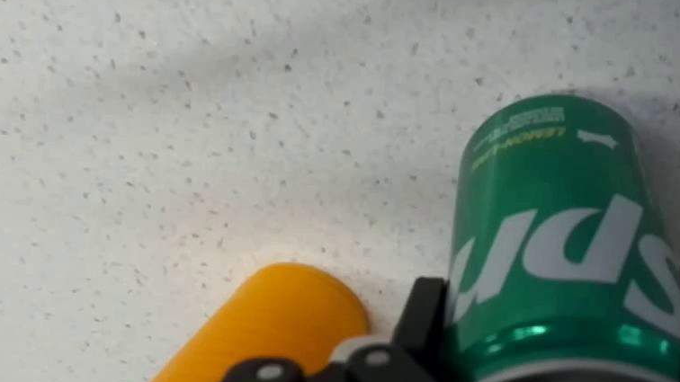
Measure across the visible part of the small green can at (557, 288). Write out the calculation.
Actual size: about 5.3 cm
Opposite edges: (446, 314), (675, 261)
Size in pixels = sqrt((675 - 446)^2 + (314 - 261)^2) = 235 px
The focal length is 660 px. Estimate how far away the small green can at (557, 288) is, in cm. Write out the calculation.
Distance from the camera = focal length * actual size / size in pixels = 660 * 5.3 / 235 = 14.9 cm
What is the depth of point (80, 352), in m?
0.335
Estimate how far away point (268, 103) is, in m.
0.212
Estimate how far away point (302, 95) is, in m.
0.207
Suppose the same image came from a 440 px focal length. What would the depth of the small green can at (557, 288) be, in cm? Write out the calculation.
Distance from the camera = focal length * actual size / size in pixels = 440 * 5.3 / 235 = 9.9 cm
